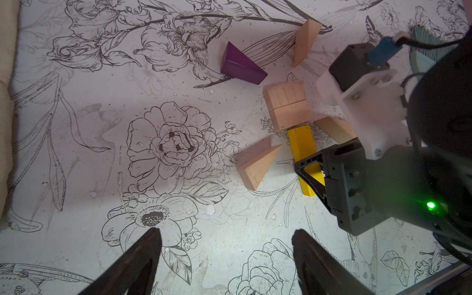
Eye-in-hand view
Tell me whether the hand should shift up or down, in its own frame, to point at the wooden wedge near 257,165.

Down.

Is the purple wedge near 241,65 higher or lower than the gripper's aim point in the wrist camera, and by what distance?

7.8 cm up.

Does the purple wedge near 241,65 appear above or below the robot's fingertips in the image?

Above.

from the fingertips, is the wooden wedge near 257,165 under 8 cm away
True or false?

False.

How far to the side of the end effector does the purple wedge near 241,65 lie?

1.7 cm right.

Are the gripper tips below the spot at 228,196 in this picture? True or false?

True.

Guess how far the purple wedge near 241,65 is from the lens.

About 20.8 cm.

